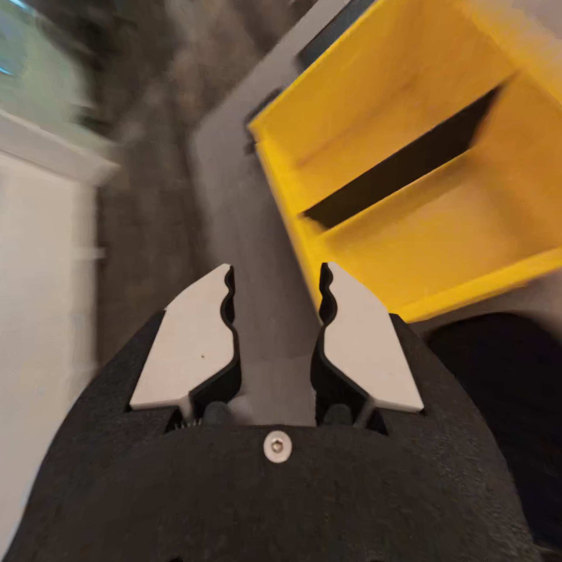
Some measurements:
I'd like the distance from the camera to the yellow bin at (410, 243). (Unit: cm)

28.1 cm

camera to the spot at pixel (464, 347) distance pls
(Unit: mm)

233 mm

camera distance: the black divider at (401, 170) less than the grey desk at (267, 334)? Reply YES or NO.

YES

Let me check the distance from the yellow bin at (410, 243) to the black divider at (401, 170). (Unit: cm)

8.3 cm

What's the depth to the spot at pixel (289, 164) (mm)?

349 mm

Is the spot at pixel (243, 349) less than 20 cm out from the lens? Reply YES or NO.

NO

